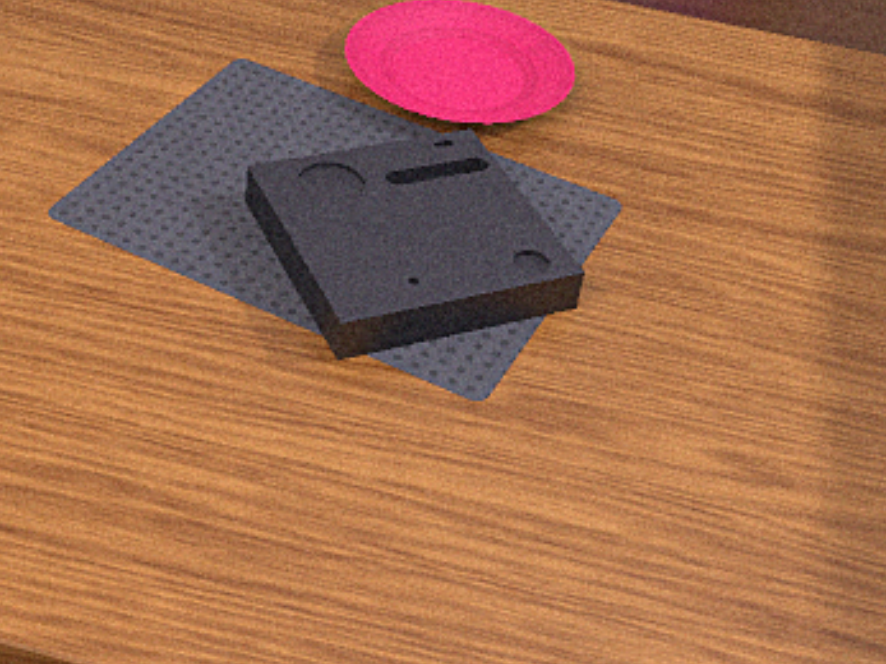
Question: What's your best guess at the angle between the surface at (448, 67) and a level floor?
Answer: ~0°

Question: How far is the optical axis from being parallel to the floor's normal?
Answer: ~49°

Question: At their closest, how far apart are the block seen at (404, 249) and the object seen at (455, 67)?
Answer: ~2.9 centimeters

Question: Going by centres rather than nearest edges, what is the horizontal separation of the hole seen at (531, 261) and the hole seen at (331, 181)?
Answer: ~15.6 centimeters

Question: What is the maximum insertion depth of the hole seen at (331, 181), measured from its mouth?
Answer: ~0.4 centimeters

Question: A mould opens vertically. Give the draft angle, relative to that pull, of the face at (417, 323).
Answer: ~0°

